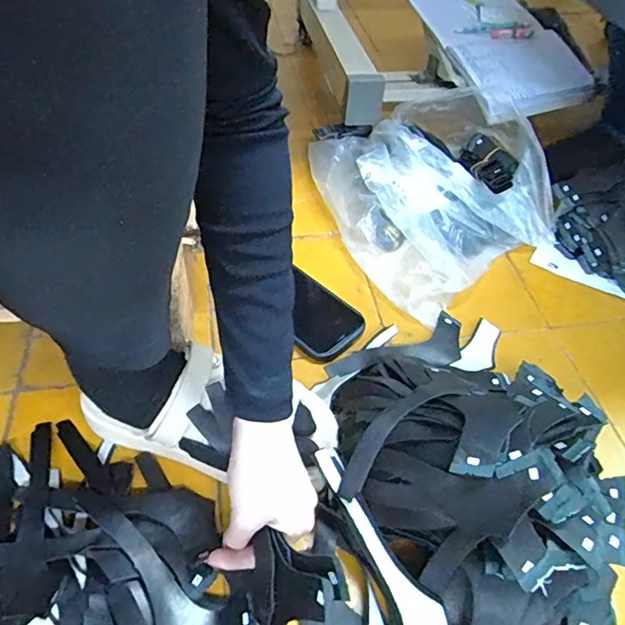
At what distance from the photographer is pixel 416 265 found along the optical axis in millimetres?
634

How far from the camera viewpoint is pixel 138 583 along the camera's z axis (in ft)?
1.300

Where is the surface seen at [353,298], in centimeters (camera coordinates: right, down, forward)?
(5.1, -1.7, 62.3)

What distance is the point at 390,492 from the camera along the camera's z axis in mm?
396

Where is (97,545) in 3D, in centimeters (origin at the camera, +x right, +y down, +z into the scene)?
(-17.4, 18.8, 40.9)

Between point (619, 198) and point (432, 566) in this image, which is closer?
point (432, 566)

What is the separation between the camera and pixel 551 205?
0.678 metres

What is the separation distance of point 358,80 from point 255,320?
0.504 meters

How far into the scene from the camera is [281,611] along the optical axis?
0.346m

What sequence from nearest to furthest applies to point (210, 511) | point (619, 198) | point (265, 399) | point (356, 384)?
1. point (265, 399)
2. point (210, 511)
3. point (356, 384)
4. point (619, 198)

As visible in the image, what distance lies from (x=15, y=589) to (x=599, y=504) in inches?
17.79

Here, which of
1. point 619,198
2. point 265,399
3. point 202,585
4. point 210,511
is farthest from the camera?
point 619,198

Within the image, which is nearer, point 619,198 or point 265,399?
point 265,399

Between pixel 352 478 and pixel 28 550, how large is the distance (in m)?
0.269

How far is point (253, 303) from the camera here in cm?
34.0

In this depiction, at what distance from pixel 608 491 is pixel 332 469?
0.722 ft

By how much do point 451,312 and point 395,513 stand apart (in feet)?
0.916

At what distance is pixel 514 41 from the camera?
2.577 ft

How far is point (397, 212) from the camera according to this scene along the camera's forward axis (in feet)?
2.142

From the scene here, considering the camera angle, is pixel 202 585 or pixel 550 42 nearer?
pixel 202 585

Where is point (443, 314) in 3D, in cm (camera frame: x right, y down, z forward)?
(15.5, 0.2, 59.9)

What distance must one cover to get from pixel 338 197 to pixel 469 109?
0.254 meters

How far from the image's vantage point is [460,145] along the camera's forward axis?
759mm
